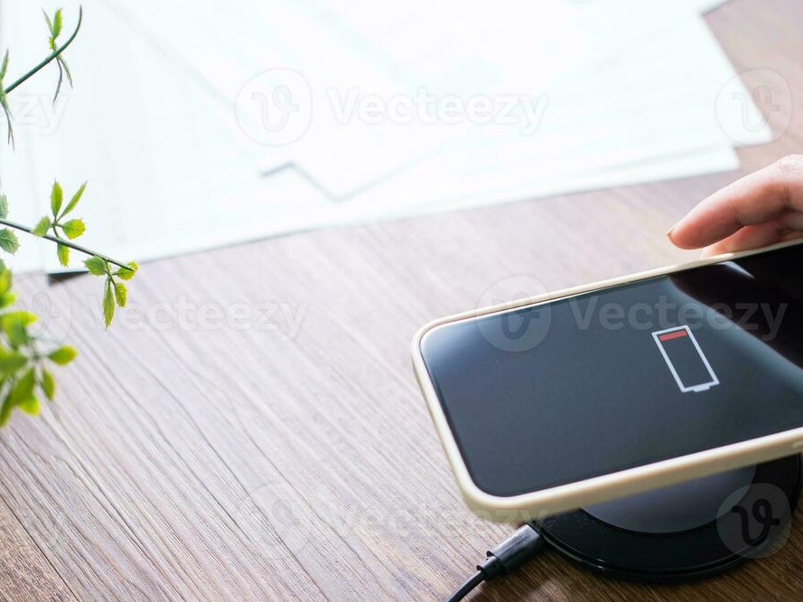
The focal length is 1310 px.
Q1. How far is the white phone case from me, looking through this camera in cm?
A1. 35 cm

